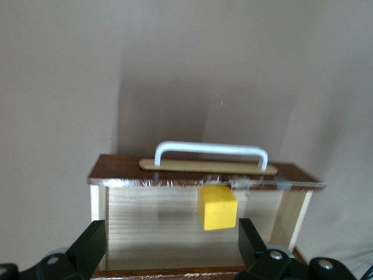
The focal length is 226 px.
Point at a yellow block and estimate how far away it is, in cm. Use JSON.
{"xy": [217, 208], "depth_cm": 29.7}
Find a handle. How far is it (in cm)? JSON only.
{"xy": [210, 148], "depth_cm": 31.0}
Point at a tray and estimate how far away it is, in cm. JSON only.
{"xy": [152, 227], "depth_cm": 37.6}
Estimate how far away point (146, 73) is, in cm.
39.8
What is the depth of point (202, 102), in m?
0.434
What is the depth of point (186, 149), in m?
0.307
